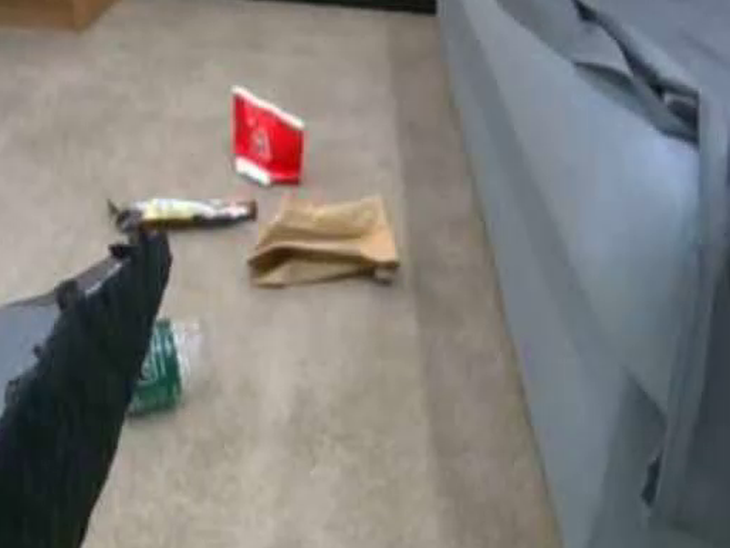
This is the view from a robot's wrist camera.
(1) Pick the nearer of the point at (409, 3) and the bottle near (165, 368).
(A) the bottle near (165, 368)
(B) the point at (409, 3)
Solution: (A) the bottle near (165, 368)
(2) Pick the nearer of the point at (557, 171) and the point at (225, 112).
(A) the point at (557, 171)
(B) the point at (225, 112)
Solution: (A) the point at (557, 171)
(3) Pick the nearer of the point at (111, 108) and the point at (358, 506).
(A) the point at (111, 108)
(B) the point at (358, 506)
Solution: (B) the point at (358, 506)
(4) Pick the nearer of the point at (139, 195) and the point at (115, 71).
(A) the point at (139, 195)
(B) the point at (115, 71)
Solution: (A) the point at (139, 195)
(5) Please estimate how far the bottle near (165, 368) lies from the point at (139, 195).
(A) 18.5 cm
(B) 86.1 cm
(C) 39.9 cm
(D) 185.9 cm
Solution: (C) 39.9 cm
